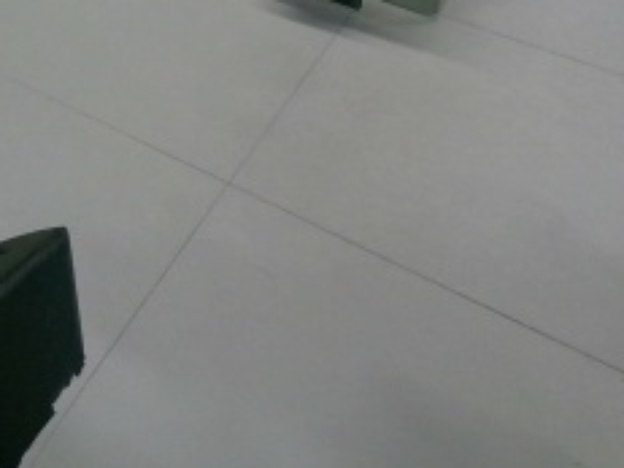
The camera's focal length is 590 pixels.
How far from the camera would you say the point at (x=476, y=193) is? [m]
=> 0.175 m
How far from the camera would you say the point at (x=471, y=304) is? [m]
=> 0.161 m
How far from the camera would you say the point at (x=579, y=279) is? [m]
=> 0.161 m
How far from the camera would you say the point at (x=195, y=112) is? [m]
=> 0.196 m
